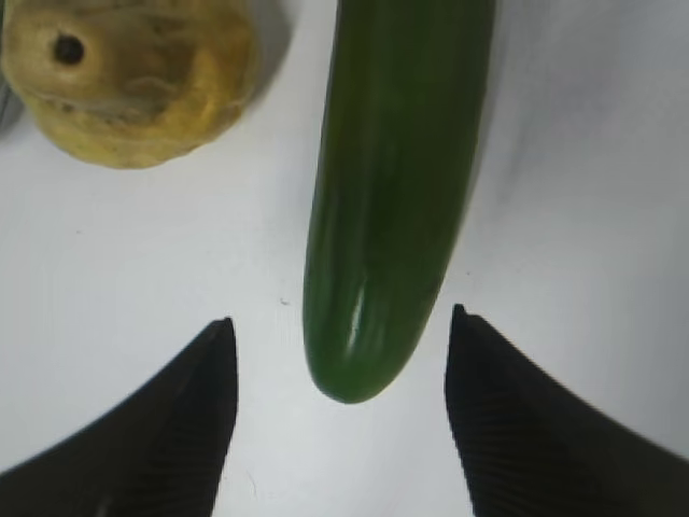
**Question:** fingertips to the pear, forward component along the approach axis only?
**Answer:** 1 in

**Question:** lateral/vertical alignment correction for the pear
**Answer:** left by 2 in and up by 2 in

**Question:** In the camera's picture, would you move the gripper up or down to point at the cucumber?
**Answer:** up

